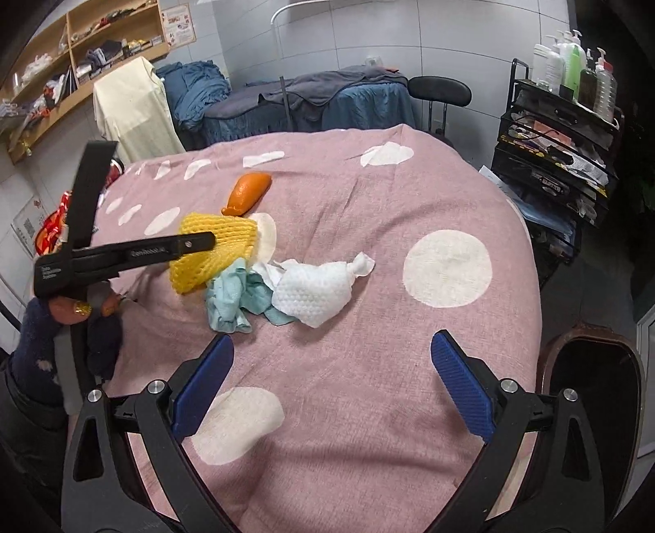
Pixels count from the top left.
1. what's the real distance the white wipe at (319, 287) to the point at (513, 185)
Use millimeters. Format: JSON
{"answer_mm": 741}
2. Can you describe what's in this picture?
A gripper's dark jaws with blue pads reach over a pink cloth with white spots, where yellow, teal and white cloths lie near an orange object, with a bottle-topped black cart and blue-covered furniture behind.
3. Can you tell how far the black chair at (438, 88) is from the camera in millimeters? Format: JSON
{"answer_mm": 866}
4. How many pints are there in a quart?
Two pints
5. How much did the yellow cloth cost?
I can't tell what the yellow cloth cost from a photo.
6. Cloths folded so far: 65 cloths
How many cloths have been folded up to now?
So far, 65 cloths have been folded.
